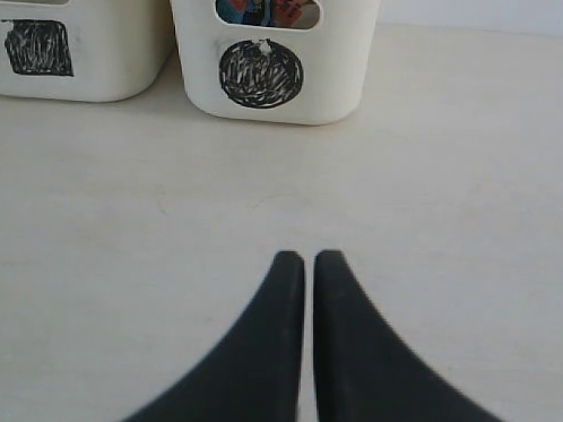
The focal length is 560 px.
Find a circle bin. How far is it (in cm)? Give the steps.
Location: (323, 59)
Edges: (173, 8), (378, 8)
Size in pixels = 378 - 173 = 205 px
Real size ~ 15.7 cm
Distance from the camera = focal length * real size / size in pixels = 560 * 15.7 / 205 = 42.9 cm
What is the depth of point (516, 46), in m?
0.63
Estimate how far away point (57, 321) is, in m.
0.31
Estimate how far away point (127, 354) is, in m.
0.30
